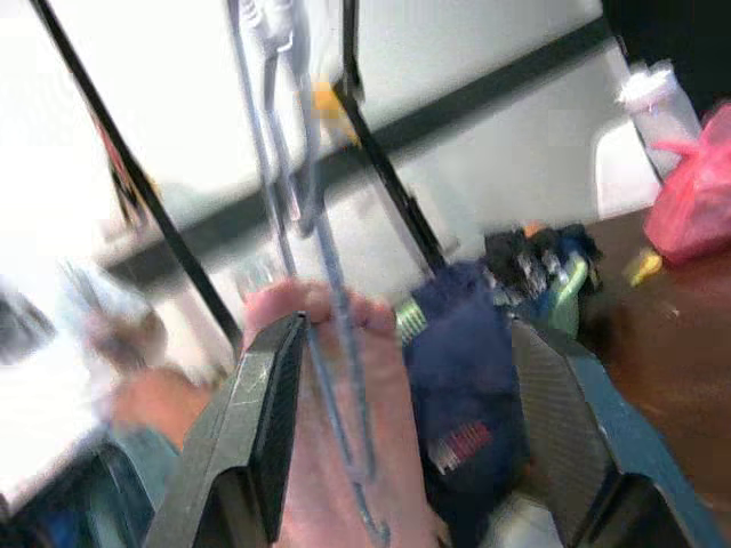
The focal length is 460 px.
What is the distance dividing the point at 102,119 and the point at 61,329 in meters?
0.647

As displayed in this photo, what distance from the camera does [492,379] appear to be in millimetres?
426

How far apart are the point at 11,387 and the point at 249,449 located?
1.037 m

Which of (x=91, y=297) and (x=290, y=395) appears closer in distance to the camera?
(x=290, y=395)

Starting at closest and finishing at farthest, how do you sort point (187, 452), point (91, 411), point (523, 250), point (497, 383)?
1. point (187, 452)
2. point (497, 383)
3. point (523, 250)
4. point (91, 411)

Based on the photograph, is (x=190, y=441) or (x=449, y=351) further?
(x=449, y=351)

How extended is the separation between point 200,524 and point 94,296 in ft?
3.515

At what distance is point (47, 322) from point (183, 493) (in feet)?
3.435

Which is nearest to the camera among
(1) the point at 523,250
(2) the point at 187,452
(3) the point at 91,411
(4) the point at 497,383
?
(2) the point at 187,452

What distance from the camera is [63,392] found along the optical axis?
34.99 inches

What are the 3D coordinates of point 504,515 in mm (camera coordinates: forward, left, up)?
(441, -133, -237)

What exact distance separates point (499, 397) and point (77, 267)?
0.950 metres

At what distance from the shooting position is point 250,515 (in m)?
0.071

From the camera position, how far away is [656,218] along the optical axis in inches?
25.83

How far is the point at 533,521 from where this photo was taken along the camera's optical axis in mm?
411

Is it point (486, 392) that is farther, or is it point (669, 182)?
point (669, 182)

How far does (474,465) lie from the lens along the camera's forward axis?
428 millimetres

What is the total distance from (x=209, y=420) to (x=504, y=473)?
0.406 m

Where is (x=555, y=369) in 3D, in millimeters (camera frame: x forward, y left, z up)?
(89, -37, -19)

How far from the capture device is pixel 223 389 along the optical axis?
81 mm

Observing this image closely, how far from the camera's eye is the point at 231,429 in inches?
2.89

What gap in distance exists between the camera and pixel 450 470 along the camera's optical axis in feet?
1.448

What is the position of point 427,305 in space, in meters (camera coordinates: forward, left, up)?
(0.741, -0.099, -0.059)
